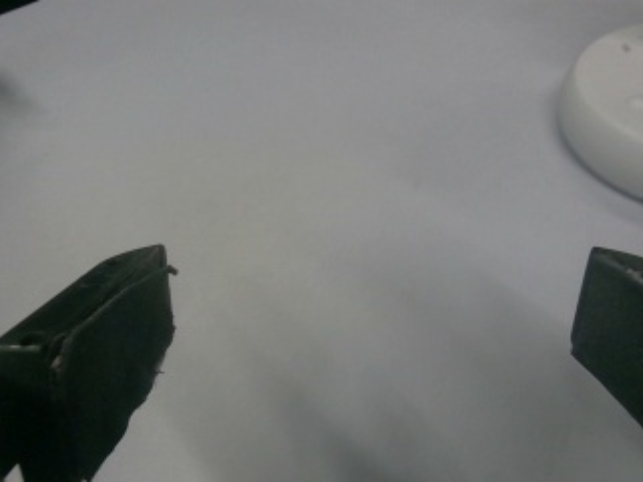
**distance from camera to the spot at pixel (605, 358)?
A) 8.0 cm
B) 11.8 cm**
A

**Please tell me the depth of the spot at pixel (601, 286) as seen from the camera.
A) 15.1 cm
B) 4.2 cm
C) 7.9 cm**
C

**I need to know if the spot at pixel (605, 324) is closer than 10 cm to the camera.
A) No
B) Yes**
B

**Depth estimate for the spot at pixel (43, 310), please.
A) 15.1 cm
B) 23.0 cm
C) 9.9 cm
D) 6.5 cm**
D

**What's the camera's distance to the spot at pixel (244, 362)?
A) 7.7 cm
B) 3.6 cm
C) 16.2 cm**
C

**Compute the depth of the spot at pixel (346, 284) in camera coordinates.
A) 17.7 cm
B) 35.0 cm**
A

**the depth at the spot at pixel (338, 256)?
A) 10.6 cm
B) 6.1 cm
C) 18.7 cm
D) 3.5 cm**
C

